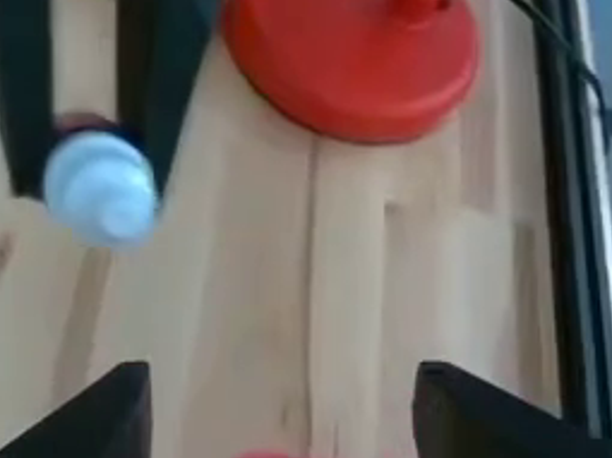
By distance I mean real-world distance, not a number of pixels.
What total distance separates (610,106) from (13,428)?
5.886 ft

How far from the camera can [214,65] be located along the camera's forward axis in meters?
0.426

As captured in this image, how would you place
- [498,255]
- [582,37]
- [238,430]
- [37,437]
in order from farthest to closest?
1. [582,37]
2. [498,255]
3. [238,430]
4. [37,437]

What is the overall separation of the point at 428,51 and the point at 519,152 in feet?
0.268

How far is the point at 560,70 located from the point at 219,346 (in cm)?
28.7

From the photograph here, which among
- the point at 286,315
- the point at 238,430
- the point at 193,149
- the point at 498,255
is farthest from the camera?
the point at 498,255

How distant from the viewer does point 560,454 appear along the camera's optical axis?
0.266 feet

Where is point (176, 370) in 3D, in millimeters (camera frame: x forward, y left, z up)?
(337, 57, -62)

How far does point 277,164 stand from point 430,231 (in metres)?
0.088

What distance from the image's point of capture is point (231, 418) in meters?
0.336

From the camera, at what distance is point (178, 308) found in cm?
35.2

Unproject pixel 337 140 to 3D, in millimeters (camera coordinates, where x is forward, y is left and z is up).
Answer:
(429, -16, 47)

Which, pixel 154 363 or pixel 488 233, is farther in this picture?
pixel 488 233

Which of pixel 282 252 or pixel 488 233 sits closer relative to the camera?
pixel 282 252

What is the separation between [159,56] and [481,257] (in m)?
0.312

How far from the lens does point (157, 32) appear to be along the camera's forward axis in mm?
137

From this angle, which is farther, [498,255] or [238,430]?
[498,255]

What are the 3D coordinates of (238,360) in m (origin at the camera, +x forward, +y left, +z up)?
(0.350, 0.031, -0.060)

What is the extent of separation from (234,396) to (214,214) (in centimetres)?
9.2

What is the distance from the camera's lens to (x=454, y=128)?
1.513 feet

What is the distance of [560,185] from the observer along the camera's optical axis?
0.458m

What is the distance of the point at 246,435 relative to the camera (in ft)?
1.096

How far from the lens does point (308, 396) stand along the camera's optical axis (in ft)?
1.157
